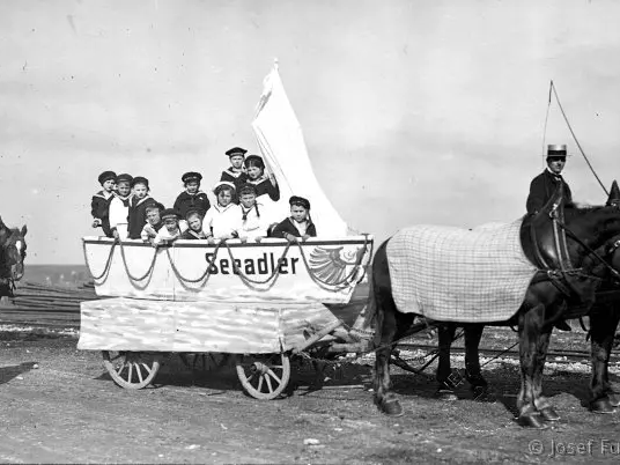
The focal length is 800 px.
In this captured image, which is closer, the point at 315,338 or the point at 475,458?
the point at 475,458

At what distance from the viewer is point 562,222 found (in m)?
7.50

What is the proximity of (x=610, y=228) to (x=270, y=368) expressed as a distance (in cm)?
384

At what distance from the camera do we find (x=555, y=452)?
675cm

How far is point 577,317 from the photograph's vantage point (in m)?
7.99

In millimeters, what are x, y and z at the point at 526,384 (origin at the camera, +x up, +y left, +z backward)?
(-1442, -2055, -7622)

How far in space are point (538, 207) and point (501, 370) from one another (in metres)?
3.37

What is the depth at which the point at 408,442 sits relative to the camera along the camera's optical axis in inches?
276

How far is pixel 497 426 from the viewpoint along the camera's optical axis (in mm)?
7666

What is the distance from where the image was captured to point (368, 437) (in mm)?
7162

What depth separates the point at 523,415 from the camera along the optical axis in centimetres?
758

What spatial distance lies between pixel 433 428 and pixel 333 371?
3283 millimetres

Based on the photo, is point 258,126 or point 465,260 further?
point 258,126

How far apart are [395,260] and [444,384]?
6.17ft

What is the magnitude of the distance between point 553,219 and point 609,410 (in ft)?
7.45

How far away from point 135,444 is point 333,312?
121 inches

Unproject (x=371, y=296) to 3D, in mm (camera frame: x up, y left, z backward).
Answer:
(-696, -670, -8662)

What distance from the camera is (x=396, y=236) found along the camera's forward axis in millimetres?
8364

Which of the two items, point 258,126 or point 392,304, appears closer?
point 392,304

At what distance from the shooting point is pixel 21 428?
7.32m

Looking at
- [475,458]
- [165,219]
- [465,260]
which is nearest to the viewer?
[475,458]

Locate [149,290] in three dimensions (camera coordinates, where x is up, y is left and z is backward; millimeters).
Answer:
(-705, 1933, -9575)

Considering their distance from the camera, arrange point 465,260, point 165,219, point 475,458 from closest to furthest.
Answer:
point 475,458, point 465,260, point 165,219
